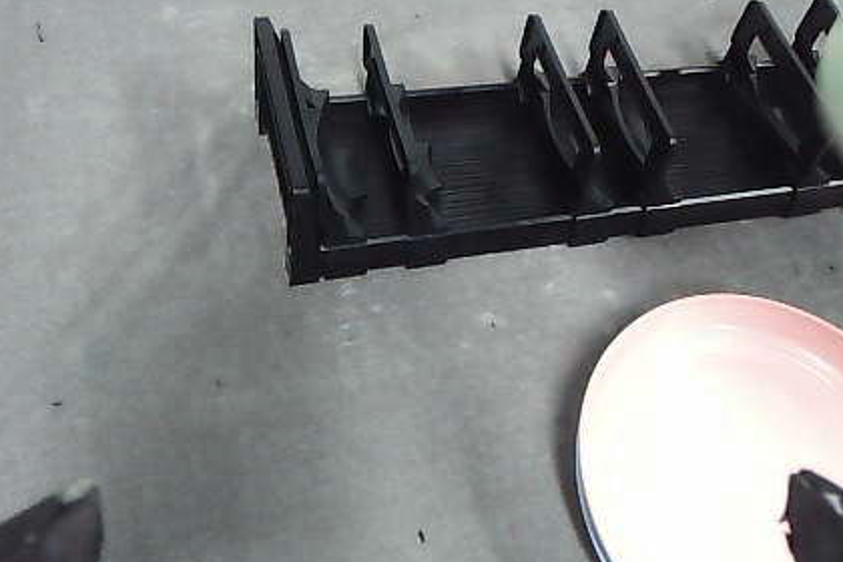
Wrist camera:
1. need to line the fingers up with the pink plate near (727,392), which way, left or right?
Right, no doubt.
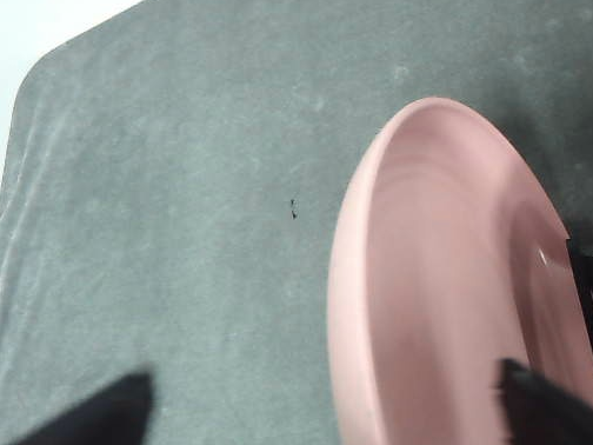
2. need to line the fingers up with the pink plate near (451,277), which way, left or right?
Right, no doubt.
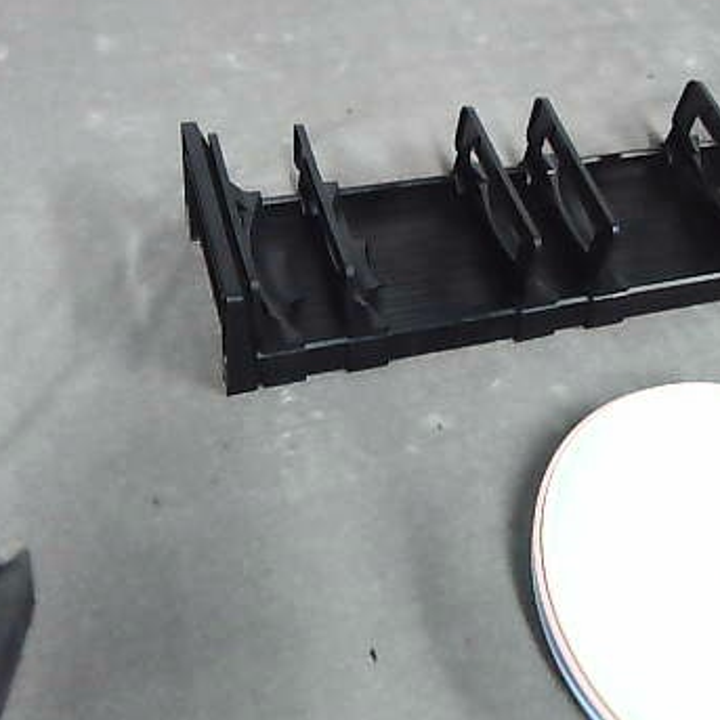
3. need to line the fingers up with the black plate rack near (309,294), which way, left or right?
Left, no doubt.
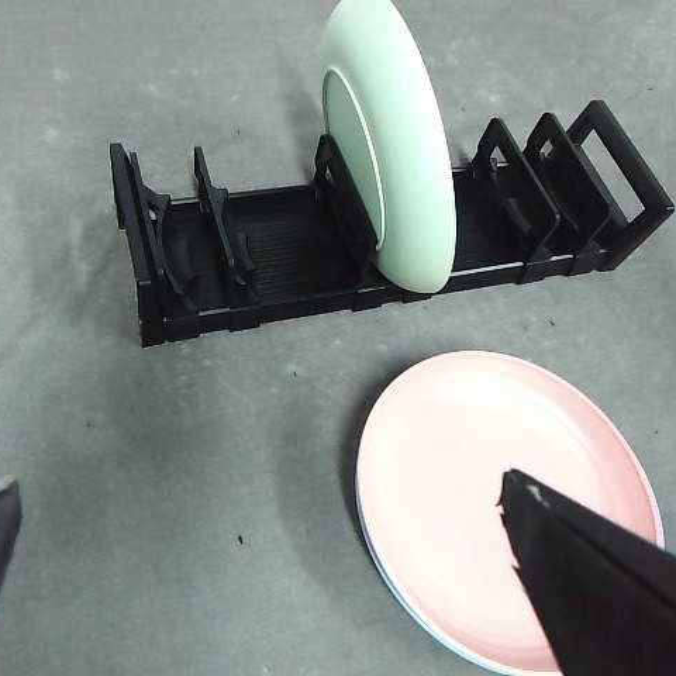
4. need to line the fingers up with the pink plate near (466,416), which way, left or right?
Right, no doubt.
